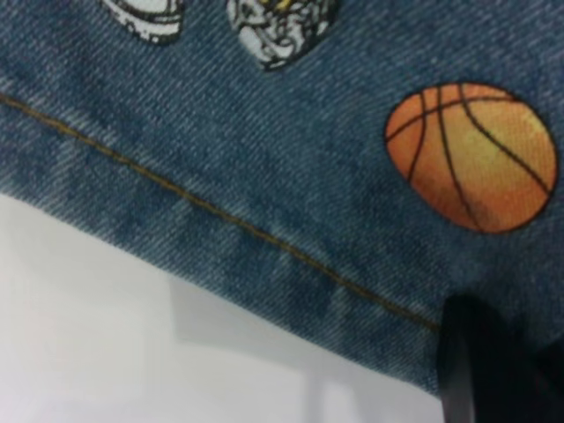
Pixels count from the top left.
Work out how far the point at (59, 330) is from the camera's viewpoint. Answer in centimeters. Roughly 14.6cm.
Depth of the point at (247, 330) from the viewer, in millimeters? It's about 144mm away.
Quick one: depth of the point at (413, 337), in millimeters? 129mm.
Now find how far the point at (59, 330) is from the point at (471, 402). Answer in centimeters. The distance is about 10.8cm.
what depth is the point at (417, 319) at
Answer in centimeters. Roughly 12.8cm.
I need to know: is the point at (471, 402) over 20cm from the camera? no
